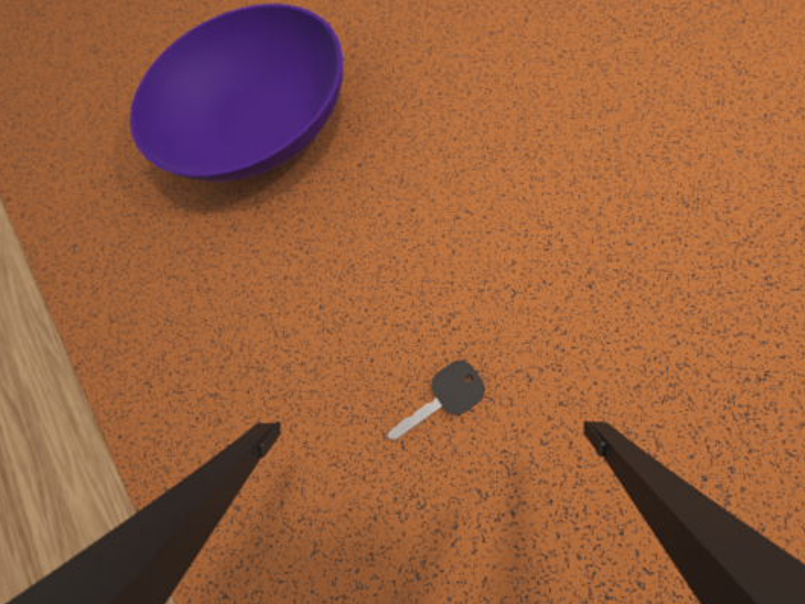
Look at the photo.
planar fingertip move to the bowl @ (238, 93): 15.1 centimeters to the left, 16.8 centimeters up
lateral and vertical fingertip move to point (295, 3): 11.8 centimeters to the left, 25.6 centimeters up
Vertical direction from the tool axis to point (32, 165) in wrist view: up
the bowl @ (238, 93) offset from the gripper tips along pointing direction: 22.0 centimeters
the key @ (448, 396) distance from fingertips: 8.4 centimeters
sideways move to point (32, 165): 32.2 centimeters to the left
